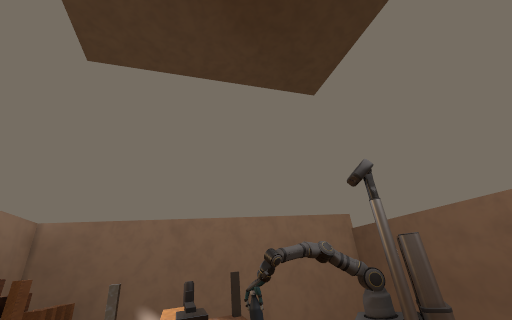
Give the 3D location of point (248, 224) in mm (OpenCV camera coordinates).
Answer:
(-91, 784, 2783)

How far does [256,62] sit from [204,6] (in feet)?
3.545

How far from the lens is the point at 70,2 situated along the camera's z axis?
2.557m

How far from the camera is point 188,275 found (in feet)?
7.778

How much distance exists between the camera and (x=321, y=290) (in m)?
2.714

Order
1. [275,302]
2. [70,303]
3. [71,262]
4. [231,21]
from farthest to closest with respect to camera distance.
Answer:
1. [231,21]
2. [275,302]
3. [71,262]
4. [70,303]

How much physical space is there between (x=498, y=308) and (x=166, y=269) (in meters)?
2.793

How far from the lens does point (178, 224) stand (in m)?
2.547

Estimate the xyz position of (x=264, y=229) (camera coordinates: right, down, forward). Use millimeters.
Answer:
(105, 856, 2817)

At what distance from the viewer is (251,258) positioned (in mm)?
2628

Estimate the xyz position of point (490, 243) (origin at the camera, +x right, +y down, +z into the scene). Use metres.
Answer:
(1.811, 0.645, 1.767)

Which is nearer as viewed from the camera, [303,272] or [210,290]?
[210,290]

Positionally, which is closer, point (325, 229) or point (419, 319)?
point (419, 319)

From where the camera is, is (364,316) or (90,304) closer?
(364,316)

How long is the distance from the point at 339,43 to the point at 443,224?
2678mm

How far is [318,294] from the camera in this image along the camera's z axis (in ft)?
8.808

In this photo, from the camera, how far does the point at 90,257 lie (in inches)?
86.24

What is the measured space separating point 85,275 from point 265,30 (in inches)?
134.84

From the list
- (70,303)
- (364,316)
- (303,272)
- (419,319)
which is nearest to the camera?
(419,319)

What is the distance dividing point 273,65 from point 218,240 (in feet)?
8.923

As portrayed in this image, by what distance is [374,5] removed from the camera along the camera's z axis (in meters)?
2.894

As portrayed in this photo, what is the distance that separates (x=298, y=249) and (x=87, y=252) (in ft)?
7.155

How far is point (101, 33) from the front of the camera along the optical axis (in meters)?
2.912
